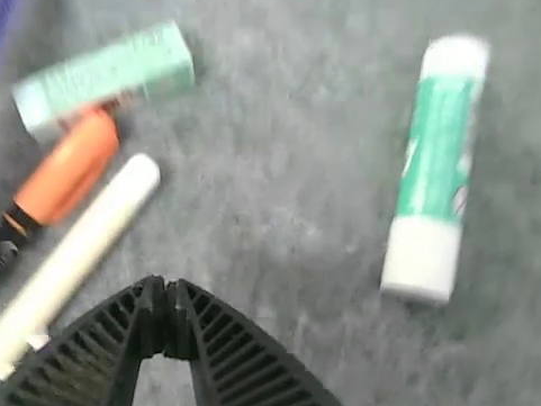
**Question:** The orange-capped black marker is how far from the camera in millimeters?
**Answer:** About 166 mm

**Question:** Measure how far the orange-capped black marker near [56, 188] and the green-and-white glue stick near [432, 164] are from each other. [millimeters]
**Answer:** About 118 mm

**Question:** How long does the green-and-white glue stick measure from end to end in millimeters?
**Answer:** About 85 mm

